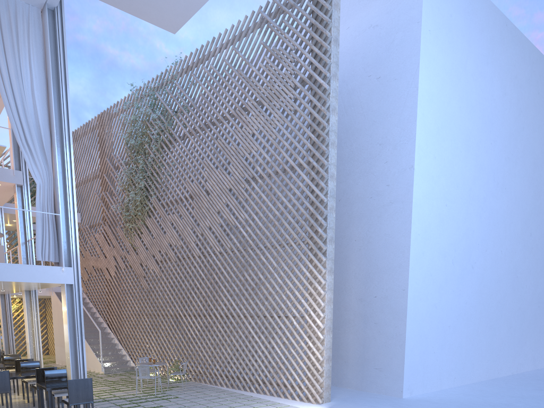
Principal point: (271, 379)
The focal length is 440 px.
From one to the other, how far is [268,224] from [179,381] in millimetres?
2480

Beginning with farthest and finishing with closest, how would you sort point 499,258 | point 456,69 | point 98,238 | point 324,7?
point 98,238 → point 499,258 → point 456,69 → point 324,7

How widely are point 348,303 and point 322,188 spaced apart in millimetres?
1504

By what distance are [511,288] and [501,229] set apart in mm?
931

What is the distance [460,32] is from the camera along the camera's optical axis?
4854 millimetres

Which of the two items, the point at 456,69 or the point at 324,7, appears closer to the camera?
the point at 324,7

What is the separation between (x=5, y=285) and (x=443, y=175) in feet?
16.2

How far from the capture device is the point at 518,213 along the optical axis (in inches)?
250

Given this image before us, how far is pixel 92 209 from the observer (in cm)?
769

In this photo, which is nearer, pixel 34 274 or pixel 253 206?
pixel 34 274

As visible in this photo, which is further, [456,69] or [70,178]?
[456,69]

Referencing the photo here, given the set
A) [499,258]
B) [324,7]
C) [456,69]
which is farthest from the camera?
[499,258]

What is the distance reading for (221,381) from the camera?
565 centimetres

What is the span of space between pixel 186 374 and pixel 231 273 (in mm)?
1646

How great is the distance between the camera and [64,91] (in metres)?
4.16

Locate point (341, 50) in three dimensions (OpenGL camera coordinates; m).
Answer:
(0.82, 3.89, -5.16)

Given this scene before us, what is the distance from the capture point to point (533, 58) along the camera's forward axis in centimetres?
607

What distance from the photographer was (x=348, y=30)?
5.06 meters

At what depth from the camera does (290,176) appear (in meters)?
4.59

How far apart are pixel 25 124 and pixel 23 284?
1484 mm

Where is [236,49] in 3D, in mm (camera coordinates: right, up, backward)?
(-398, 3668, -4850)

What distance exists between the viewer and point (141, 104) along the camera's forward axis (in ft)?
20.8

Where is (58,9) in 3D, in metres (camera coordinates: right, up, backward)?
(-1.98, 3.43, -4.05)
